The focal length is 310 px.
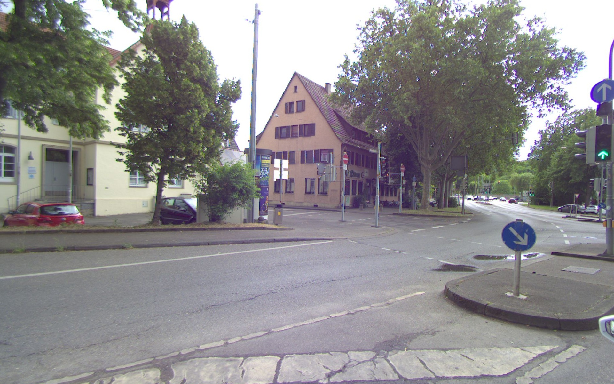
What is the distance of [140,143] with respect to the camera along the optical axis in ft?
32.0

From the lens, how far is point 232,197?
11.9 metres

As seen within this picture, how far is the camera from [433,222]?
18.4 meters

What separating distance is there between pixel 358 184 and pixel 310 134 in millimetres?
8197

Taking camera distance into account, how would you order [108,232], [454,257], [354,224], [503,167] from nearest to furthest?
[454,257] < [108,232] < [354,224] < [503,167]

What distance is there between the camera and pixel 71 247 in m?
7.19

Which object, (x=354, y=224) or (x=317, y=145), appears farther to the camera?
(x=317, y=145)

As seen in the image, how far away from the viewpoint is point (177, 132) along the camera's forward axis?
959 cm

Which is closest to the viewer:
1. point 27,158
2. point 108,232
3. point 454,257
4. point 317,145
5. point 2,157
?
point 454,257

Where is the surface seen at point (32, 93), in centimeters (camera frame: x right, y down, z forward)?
(-1035, -362, 1178)

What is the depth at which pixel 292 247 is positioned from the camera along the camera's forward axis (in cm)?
862

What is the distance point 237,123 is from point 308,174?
74.2 ft

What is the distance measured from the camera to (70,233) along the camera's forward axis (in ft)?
27.5

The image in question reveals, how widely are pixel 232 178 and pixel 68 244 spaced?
528cm

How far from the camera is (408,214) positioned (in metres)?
24.1

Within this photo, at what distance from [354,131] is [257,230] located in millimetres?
28284

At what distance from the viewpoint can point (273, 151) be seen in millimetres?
36774

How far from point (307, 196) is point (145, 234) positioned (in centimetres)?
2590

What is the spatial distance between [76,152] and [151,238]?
698 inches

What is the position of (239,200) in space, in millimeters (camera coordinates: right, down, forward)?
(-2778, 240, 12450)

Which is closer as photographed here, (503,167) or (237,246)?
(237,246)

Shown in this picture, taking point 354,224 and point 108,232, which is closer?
point 108,232

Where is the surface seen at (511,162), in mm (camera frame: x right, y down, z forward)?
(32804, -4934, 51116)
